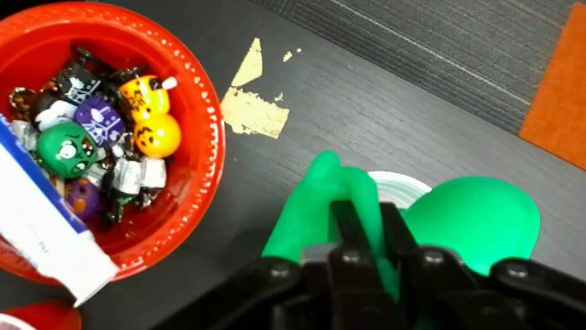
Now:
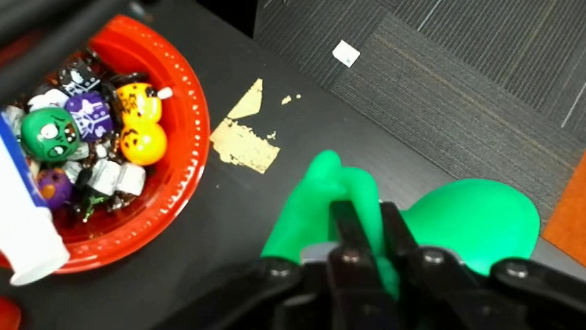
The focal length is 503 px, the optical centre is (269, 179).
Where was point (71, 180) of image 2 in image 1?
[97, 185]
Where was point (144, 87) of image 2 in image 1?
[147, 80]
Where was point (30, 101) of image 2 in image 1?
[37, 117]
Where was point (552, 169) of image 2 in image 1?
[540, 32]
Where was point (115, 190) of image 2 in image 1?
[141, 187]
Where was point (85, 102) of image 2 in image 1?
[93, 111]
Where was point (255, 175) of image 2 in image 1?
[270, 141]
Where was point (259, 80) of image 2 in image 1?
[256, 40]
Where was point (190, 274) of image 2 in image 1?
[225, 248]
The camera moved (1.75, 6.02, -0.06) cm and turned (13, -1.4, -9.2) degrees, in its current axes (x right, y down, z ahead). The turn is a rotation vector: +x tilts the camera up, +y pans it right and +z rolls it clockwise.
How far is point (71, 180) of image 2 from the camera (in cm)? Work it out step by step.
Same point in image 1: (97, 185)
Lens distortion: small
With the camera's turn undone = (97, 185) rotated by (-13, 1.4, 9.2) degrees = (99, 273)
Shift in y = 273 - 180 = 93 px
Pixels from centre = 273 - 179 = 94 px
Depth = (focal length * move down - pixels from centre * move ahead) / shift = (503 * 6.02 - 94 * (-0.06)) / 93 = (3028.06 - (-5.64)) / 93 = 3033.7 / 93 = 32.6 cm
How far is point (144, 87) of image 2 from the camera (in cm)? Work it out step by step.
Same point in image 1: (147, 80)
Lens distortion: small
With the camera's turn undone = (147, 80) rotated by (-13, 1.4, 9.2) degrees = (170, 178)
Shift in y = 178 - 87 = 91 px
Pixels from centre = 178 - 179 = -1 px
Depth = (focal length * move down - pixels from centre * move ahead) / shift = (503 * 6.02 - (-1) * (-0.06)) / 91 = (3028.06 - 0.06) / 91 = 3028 / 91 = 33.3 cm
